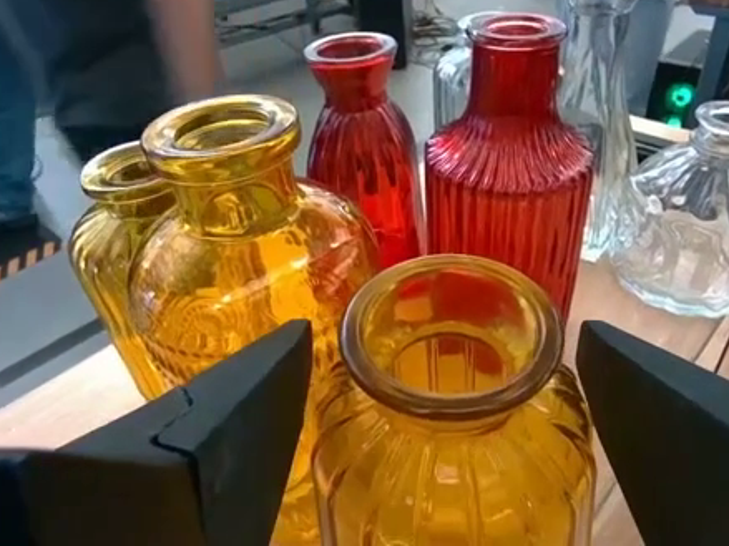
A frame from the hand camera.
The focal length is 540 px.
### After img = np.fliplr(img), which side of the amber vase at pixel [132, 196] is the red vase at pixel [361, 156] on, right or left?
Left

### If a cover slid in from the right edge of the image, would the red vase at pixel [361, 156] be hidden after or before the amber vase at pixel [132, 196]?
Before

